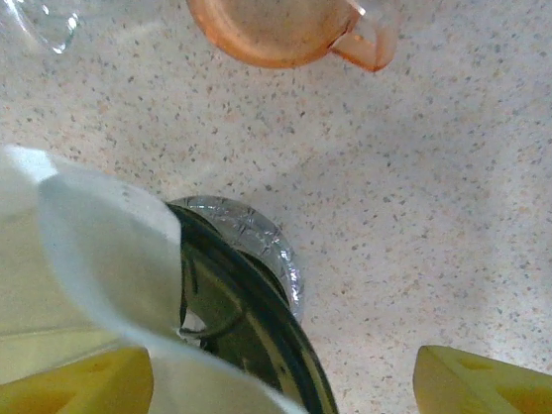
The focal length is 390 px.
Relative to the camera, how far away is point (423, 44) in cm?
23.5

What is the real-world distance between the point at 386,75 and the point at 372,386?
0.617 ft

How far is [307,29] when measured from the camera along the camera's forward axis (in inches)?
9.10

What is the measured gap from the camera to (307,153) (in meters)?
0.233

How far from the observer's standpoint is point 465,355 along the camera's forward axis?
83 millimetres

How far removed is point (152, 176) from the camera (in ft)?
0.760

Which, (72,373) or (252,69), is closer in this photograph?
(72,373)

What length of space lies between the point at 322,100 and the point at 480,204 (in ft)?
0.375

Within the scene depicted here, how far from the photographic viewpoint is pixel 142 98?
9.16 inches

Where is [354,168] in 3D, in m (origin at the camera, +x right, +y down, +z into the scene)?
(0.047, -0.023, 0.233)

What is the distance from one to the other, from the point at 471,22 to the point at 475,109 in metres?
0.053

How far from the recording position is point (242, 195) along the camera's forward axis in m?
0.233

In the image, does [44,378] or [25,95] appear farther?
[25,95]

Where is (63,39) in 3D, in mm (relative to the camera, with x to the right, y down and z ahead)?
(-126, -100, 232)

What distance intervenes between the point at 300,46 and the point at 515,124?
0.138 metres

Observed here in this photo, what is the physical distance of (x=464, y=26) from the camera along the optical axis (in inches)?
9.29

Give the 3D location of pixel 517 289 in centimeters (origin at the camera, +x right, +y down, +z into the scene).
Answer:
(14.8, 5.1, 23.3)

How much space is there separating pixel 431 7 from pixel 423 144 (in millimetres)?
83

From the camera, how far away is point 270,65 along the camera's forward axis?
0.225 meters

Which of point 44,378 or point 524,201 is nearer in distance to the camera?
point 44,378

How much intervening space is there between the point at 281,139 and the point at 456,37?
0.401ft
